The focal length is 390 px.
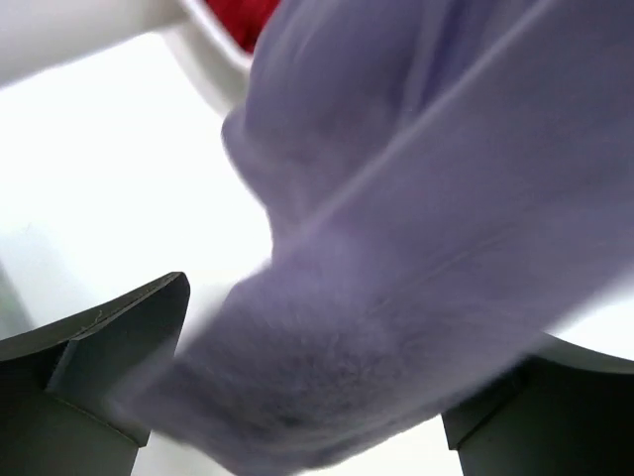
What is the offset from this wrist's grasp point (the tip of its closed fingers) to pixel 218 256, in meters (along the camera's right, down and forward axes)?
(-0.121, -0.001, 0.349)

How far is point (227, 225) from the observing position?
0.518m

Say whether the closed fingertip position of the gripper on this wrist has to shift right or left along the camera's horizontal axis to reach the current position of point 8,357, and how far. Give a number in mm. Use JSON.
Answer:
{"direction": "left", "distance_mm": 50}

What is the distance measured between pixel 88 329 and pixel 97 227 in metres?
0.463

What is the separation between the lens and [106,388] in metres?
0.093

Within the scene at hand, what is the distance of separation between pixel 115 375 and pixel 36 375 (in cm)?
3.0

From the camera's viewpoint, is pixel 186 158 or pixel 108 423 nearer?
pixel 108 423

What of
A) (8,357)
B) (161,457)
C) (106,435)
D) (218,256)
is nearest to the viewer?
(8,357)

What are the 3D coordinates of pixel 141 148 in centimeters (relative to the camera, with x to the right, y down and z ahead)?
(-25.2, -13.7, 55.3)

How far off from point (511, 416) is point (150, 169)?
0.554 m

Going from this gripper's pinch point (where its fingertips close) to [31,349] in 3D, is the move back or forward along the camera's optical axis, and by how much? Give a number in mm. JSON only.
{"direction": "back", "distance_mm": 73}

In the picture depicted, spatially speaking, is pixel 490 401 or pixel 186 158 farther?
pixel 186 158

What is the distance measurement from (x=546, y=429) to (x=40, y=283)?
0.532 metres

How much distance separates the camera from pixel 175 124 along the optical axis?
57.8 centimetres

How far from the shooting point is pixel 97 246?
48.1 cm

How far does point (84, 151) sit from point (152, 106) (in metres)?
0.119

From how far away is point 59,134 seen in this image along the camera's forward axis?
0.542 m

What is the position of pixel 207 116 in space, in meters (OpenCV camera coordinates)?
(-0.169, -0.195, 0.594)

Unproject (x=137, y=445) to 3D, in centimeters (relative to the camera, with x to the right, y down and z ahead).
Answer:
(-5.2, 5.8, 11.0)

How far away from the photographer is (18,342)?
8.2cm

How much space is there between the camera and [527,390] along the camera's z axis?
0.239 ft

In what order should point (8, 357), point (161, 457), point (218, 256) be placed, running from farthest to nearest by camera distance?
point (218, 256), point (161, 457), point (8, 357)

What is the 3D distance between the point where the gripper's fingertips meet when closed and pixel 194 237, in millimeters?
387

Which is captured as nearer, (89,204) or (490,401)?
(490,401)

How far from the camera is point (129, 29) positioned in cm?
61.9

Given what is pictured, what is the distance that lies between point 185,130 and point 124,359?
53.5cm

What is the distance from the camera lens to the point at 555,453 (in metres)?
0.069
